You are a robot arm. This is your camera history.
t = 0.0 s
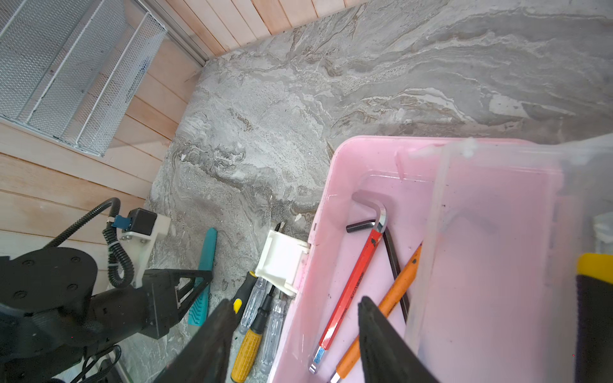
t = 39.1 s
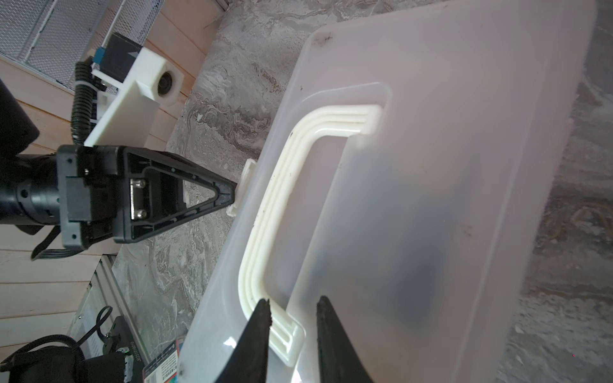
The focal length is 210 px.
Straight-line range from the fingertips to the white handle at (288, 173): 0.067 metres.
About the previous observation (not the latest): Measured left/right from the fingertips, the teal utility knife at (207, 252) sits 0.139 metres left.
